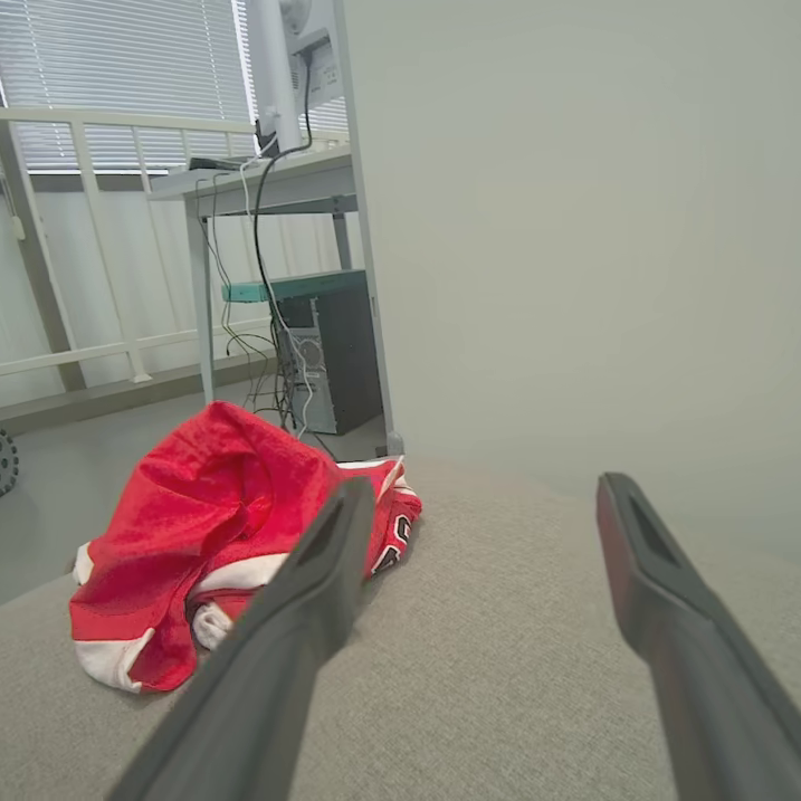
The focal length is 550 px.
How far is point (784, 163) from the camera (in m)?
0.539
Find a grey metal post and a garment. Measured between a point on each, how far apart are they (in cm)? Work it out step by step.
Grey metal post: pixel (34, 260), depth ≈ 176.5 cm
Garment: pixel (227, 492), depth ≈ 37.7 cm
Gap in the image plane ≈ 142.5 cm
Depth gap = 176.5 − 37.7 = 138.8 cm
Total distance = √(gap in the image plane² + depth gap²) = √(142.5² + 138.8²) = 198.9 cm
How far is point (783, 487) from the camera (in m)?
0.624
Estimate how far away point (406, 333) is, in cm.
97.2
